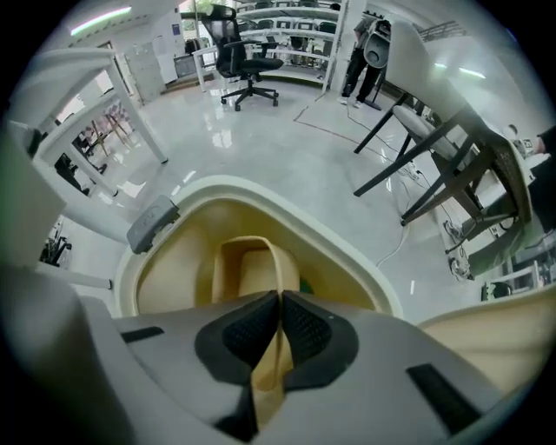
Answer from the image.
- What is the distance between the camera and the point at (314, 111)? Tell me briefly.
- Approximately 42.8 in.
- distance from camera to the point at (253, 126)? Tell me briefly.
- Looks like 34.4 in.
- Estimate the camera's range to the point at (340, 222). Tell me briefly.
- 22.6 in, roughly.
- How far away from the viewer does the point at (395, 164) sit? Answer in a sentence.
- I'd estimate 15.8 in.
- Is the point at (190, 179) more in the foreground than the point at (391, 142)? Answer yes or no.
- yes
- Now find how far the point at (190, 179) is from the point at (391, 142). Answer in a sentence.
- The distance is about 73.1 in.
